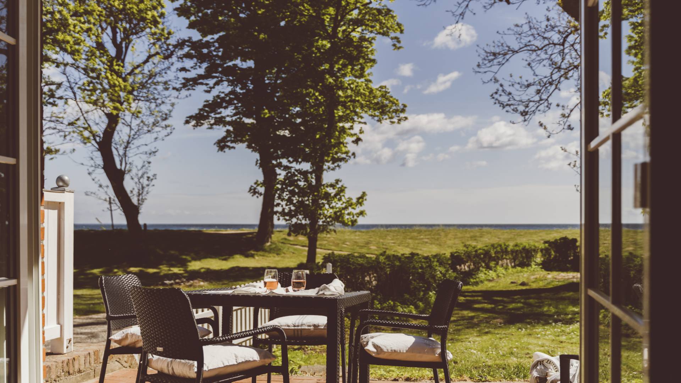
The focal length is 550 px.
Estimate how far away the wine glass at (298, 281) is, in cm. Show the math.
Endpoints: (298, 269), (298, 290)
True span ≈ 14.0 cm
Apparent span = 290 - 269 = 21 px
Distance = focal length × true span / apparent span = 550 × 14.0 / 21 = 366.7 cm
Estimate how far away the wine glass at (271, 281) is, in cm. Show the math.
Endpoints: (270, 268), (270, 290)
True span ≈ 14.6 cm
Apparent span = 290 - 268 = 22 px
Distance = focal length × true span / apparent span = 550 × 14.6 / 22 = 365.0 cm
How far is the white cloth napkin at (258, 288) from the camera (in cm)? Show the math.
Endpoints: (234, 289), (284, 289)
True span ≈ 32.7 cm
Apparent span = 284 - 234 = 50 px
Distance = focal length × true span / apparent span = 550 × 32.7 / 50 = 359.7 cm
